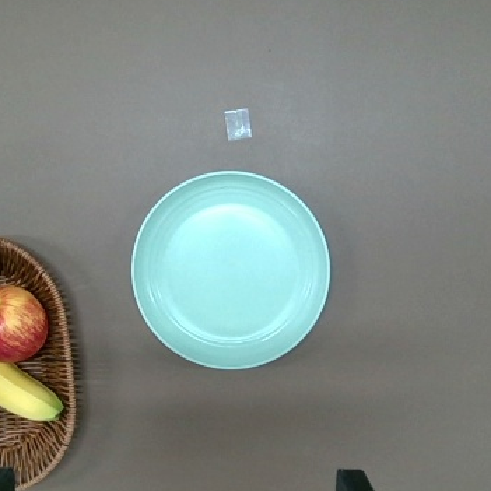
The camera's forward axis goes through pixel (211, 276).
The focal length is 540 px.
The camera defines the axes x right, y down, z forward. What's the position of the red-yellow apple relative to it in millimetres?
[-194, 44, 511]
